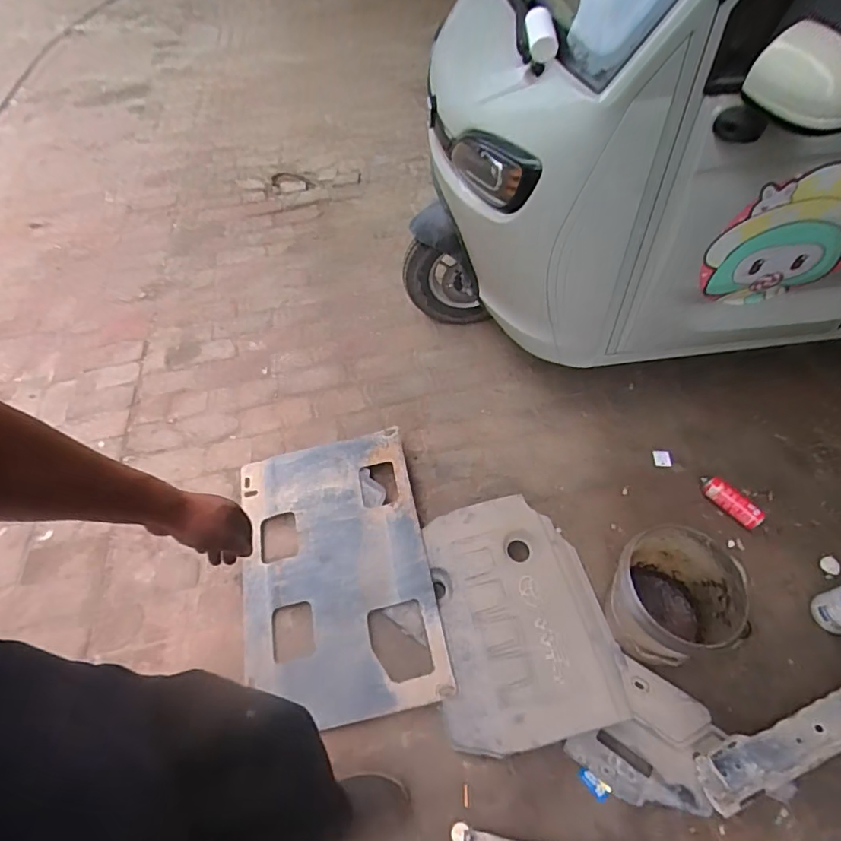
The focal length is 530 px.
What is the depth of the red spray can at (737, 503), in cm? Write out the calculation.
Edges: (704, 481), (761, 524)
Actual size ≈ 19.0 cm
Size in pixels = √((761 − 704)² + (524 − 481)²) = 71 px
Distance = focal length × actual size / size in pixels = 530 × 19.0 / 71 = 141.8 cm
